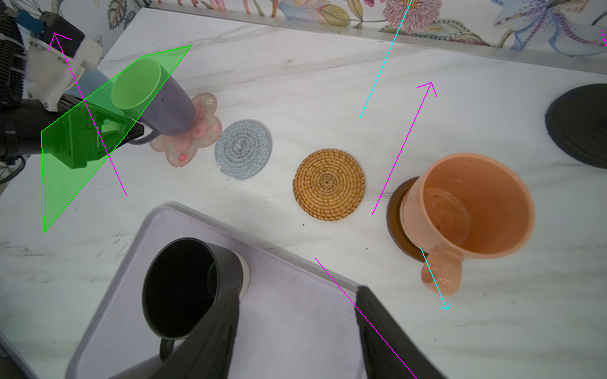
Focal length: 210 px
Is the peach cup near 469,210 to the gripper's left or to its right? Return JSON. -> {"estimate": "right"}
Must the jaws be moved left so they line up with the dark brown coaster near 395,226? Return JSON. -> {"estimate": false}
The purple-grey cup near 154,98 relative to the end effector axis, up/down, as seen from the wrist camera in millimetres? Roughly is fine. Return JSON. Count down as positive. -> {"down_mm": -51}
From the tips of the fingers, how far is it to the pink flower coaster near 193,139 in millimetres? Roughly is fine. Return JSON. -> {"estimate_mm": 391}
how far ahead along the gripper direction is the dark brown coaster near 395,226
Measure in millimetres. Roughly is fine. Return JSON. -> {"estimate_mm": 166}
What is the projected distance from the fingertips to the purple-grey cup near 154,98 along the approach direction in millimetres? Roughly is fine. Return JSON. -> {"estimate_mm": 263}
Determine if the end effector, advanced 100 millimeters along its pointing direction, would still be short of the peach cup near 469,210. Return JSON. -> {"estimate": true}
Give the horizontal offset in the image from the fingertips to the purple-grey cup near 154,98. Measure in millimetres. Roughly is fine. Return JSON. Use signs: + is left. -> {"left_mm": 210}
